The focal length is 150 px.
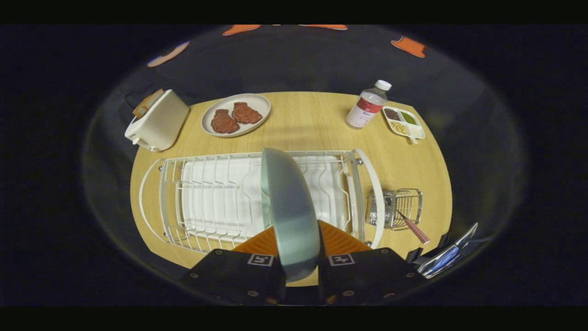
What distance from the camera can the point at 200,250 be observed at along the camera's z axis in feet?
0.811

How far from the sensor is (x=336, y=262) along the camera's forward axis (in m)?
0.066

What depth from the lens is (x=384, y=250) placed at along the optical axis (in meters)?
0.069

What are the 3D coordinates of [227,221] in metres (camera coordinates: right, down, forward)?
(-0.149, 0.121, 0.276)

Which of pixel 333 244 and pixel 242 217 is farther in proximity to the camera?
pixel 242 217

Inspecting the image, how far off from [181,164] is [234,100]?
25.5 centimetres

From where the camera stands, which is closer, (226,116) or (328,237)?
(328,237)

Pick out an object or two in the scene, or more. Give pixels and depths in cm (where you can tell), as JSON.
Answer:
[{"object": "wire basket", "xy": [397, 207]}, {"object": "divided snack tray", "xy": [404, 121], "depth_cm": 35.9}, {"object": "toaster", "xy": [158, 121]}, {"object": "spoon", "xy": [413, 227], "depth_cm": 19.7}, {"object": "wooden bench", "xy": [312, 124], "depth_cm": 35.7}, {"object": "plate", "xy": [289, 211]}]

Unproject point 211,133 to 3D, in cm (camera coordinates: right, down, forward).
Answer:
(-22.0, -11.2, 32.6)

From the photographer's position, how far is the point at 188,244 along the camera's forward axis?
24.9 cm

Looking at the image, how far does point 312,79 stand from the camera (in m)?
0.393

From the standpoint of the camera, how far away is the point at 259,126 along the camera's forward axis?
350 millimetres

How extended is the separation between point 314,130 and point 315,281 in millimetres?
404

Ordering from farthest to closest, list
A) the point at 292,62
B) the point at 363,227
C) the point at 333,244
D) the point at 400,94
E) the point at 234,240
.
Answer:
1. the point at 400,94
2. the point at 292,62
3. the point at 234,240
4. the point at 363,227
5. the point at 333,244

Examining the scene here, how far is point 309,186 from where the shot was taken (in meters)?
0.306

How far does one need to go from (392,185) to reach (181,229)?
534 mm

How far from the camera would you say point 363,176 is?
1.054 feet

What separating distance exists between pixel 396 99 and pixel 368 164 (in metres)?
0.494
